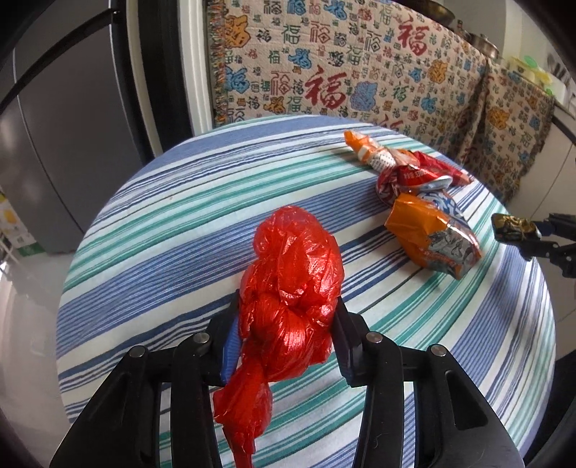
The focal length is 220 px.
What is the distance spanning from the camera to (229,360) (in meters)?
0.071

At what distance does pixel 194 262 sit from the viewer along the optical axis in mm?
163

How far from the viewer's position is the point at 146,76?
31.3 cm

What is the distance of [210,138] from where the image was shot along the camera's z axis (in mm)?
300

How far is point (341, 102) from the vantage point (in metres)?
0.515

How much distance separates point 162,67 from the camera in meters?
0.312

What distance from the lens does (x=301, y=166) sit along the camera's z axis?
255mm

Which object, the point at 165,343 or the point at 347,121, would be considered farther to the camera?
the point at 347,121

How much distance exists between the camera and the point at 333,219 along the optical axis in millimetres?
202

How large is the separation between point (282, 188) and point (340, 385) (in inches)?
7.31

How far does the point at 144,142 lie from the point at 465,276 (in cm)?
67.8

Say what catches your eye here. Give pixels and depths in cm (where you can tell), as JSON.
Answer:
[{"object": "crumpled red plastic bag", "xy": [295, 259], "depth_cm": 9.8}, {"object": "grey fridge", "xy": [54, 143]}]

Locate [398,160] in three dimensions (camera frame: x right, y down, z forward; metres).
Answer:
(0.143, -0.099, 0.246)

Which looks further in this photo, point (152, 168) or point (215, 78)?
point (215, 78)

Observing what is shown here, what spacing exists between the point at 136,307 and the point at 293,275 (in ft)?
0.418

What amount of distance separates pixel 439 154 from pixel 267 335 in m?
0.460

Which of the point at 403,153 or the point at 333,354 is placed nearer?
the point at 333,354

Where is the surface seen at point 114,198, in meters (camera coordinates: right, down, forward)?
(-0.210, -0.047, 0.208)
